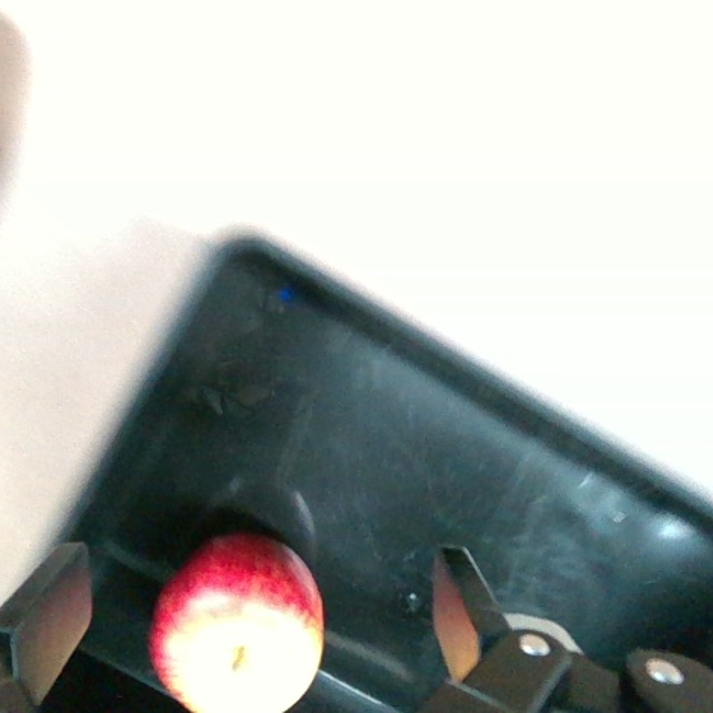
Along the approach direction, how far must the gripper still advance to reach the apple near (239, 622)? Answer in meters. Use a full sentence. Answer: Along where the gripper points, the separation between its tips and the apple near (239, 622) is 0.066 m.
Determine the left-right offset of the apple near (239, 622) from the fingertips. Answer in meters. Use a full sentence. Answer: Seen from the wrist camera, the apple near (239, 622) is offset from the fingertips by 0.013 m left.
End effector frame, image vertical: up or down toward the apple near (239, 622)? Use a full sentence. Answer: Judging by the wrist camera, the tool tip reaches alignment with the apple near (239, 622) by moving down.
